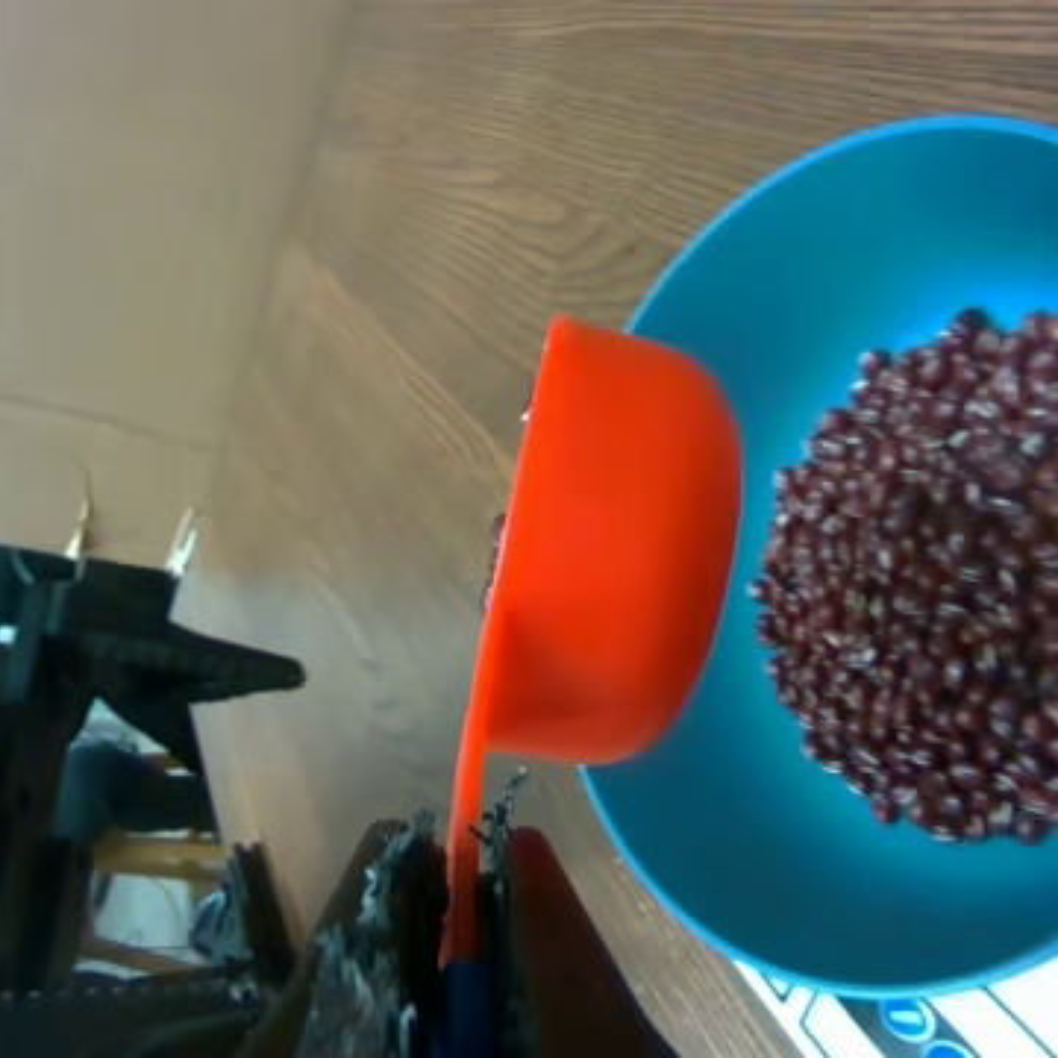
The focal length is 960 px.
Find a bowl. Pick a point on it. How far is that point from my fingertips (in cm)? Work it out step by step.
Where the fingertips would meet: at (483, 875), depth ≈ 9.5 cm
Bowl: at (941, 216), depth ≈ 20.2 cm
Ahead = object depth - fingertip depth = 20.2 - 9.5 = 10.7 cm
Right of the fingertips ≈ 9.7 cm
Down from the fingertips ≈ -10.1 cm
Total distance = √(ahead² + right² + down²) = √(10.7² + 9.7² + (-10.1)²) = 17.6 cm
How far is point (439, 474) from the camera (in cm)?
54.8
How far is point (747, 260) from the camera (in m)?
0.229
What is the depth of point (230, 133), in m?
0.846
